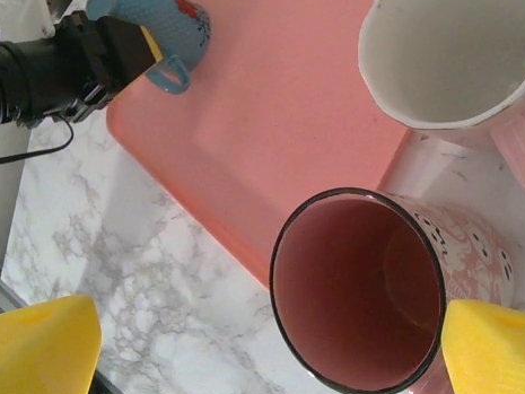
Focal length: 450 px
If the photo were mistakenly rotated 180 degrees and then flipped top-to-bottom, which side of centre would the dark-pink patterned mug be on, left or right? left
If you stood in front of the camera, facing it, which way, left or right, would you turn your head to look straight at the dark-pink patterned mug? left
